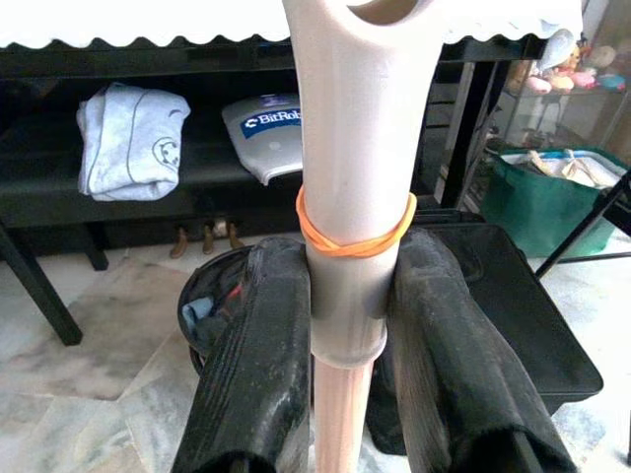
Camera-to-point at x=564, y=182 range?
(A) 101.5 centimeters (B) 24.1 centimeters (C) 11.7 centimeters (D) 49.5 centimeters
(A)
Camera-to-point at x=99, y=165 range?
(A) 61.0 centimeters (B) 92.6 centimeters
(A)
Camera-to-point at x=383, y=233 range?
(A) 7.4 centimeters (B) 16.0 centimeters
(A)
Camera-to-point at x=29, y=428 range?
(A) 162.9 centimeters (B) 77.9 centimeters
(B)
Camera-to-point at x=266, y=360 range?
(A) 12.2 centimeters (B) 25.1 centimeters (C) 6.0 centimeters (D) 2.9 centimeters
(C)
